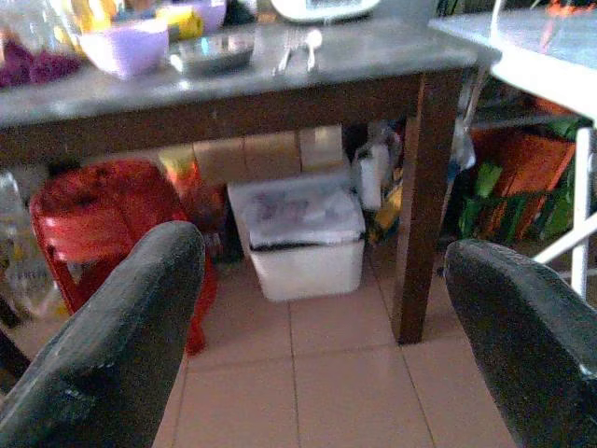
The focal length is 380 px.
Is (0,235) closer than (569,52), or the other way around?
(569,52)

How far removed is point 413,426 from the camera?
83.5 centimetres

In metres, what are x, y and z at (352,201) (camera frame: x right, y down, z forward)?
(0.137, -0.066, 1.041)

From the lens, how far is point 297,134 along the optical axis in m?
1.098

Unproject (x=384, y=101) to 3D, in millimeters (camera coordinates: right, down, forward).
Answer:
(127, -191, 583)

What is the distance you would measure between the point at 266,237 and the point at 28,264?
717 millimetres

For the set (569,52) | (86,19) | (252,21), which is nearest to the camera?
(569,52)

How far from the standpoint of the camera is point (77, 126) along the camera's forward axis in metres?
0.568

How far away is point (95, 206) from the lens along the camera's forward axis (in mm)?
819

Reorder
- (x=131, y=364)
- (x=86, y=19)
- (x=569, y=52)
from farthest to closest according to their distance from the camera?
(x=86, y=19) > (x=569, y=52) > (x=131, y=364)

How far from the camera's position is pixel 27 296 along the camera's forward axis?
1.172m

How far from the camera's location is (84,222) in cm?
81.3

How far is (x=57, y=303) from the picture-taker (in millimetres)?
1181

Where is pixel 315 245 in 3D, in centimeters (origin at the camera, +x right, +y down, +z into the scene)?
(3.6, 5.4, 101.3)

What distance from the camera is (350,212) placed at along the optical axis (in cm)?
101.3

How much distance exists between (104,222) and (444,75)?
0.717 meters

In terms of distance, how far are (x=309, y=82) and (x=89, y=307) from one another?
0.521 metres

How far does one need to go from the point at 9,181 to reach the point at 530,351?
137.0 centimetres

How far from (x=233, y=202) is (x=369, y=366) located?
60.7 centimetres

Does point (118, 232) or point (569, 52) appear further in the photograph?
point (118, 232)

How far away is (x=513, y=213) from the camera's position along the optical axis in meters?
1.086

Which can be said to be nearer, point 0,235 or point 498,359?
point 498,359

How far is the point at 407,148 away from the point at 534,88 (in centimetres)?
22.1
